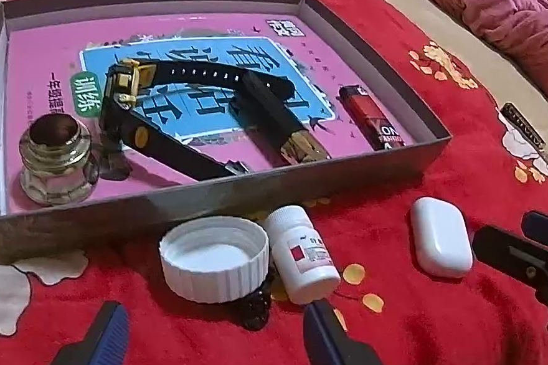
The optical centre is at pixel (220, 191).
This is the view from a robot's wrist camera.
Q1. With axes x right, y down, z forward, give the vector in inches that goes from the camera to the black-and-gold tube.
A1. (1.5, -1.8, 8.5)

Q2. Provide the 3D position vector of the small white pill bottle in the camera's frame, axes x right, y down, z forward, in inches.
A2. (1.6, 0.9, 7.0)

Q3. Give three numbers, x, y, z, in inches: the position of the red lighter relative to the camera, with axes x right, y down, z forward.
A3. (4.3, -2.4, 10.1)

